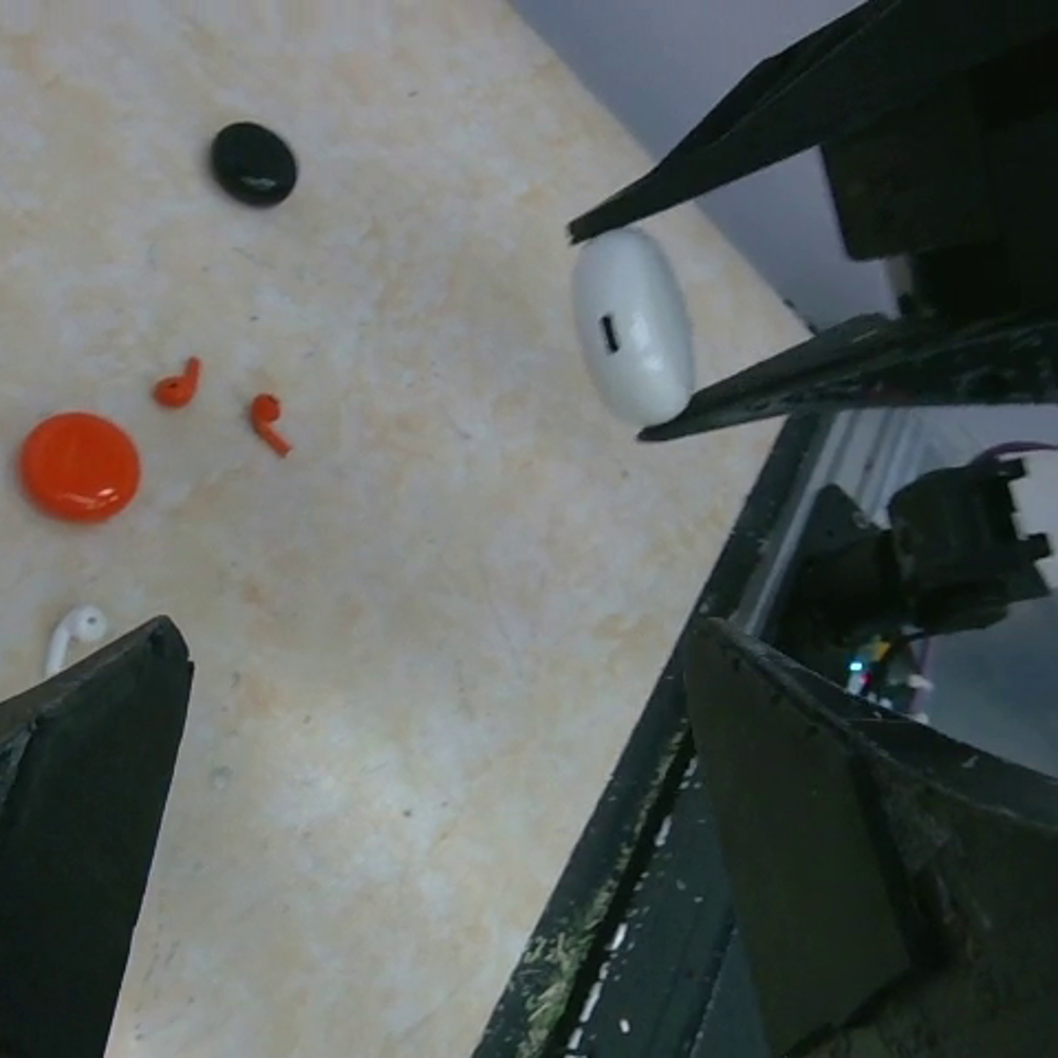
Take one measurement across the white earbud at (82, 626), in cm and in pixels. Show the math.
True span ≈ 2.7 cm
Edges: (47, 654), (103, 611)
Span in the image = √((103 - 47)² + (654 - 611)²) = 71 px
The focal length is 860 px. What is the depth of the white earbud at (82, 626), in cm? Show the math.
Distance = focal length · true span / span in the image = 860 · 2.7 / 71 = 32.7 cm
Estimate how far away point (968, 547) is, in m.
0.470
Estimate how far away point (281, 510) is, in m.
0.421
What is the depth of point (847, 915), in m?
0.089
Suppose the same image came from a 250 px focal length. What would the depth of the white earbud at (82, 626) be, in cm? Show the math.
Distance = focal length · true span / span in the image = 250 · 2.7 / 71 = 9.5 cm
